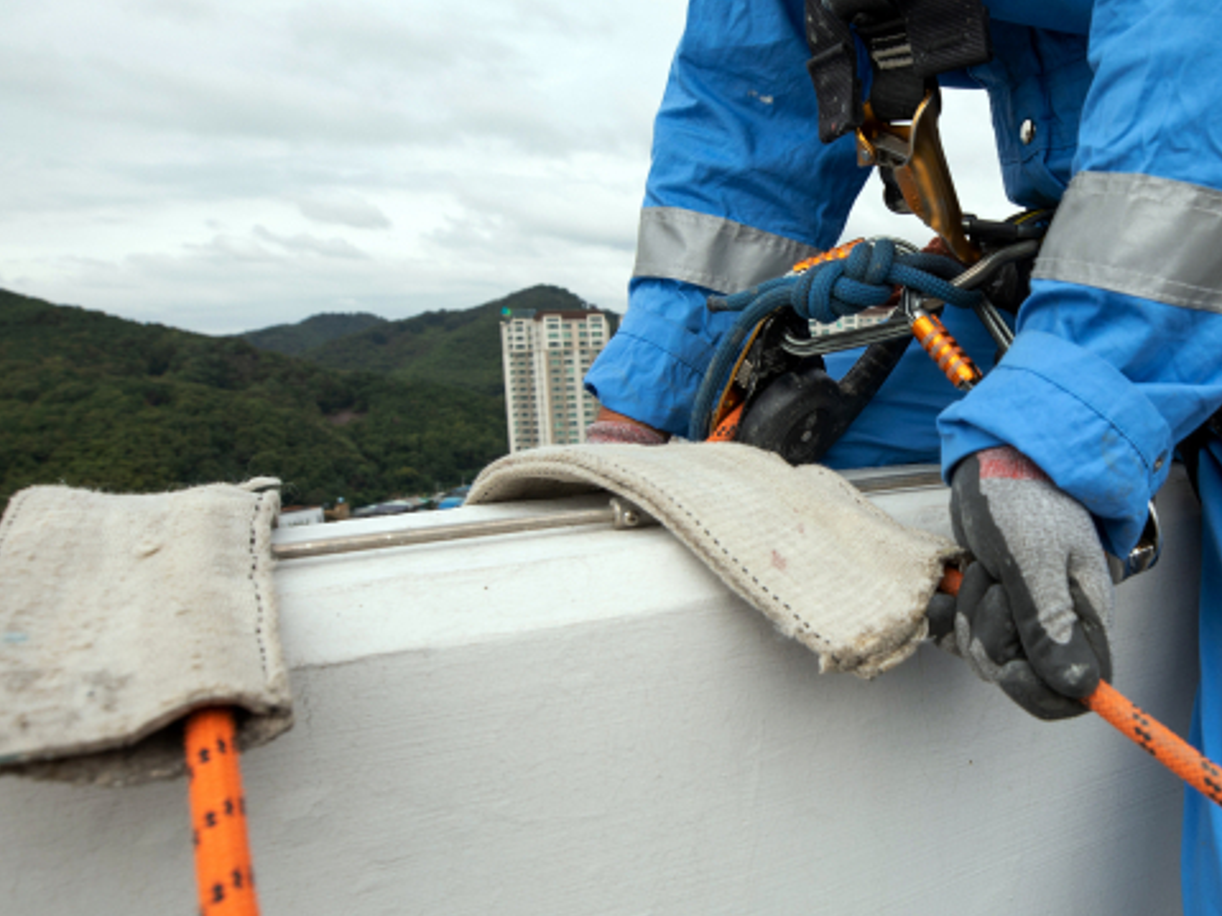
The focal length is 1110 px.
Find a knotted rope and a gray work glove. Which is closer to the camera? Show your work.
Knotted rope: pixel (825, 302), depth ~ 66.7 cm
Gray work glove: pixel (1026, 585), depth ~ 46.1 cm
Compare the depths: 46.1 < 66.7
Answer: gray work glove
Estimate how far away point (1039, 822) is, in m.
0.570
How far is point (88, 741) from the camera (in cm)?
32.5
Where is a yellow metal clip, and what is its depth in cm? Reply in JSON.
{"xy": [919, 172], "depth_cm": 71.8}
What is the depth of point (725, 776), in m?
0.462
